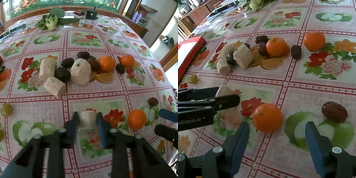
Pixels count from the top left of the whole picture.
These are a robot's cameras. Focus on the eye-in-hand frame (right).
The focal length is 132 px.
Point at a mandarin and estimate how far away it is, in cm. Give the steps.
Location: (268, 117)
Edge pixels: (252, 118), (283, 118)
Span in the image = 283 - 252 = 31 px
Actual span ~ 3.7 cm
Depth = focal length * actual span / span in the image = 132 * 3.7 / 31 = 15.8 cm
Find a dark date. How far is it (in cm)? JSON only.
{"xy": [334, 112], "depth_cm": 13.5}
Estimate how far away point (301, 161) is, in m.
0.13
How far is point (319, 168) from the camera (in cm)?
6.8
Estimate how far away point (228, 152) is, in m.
0.07
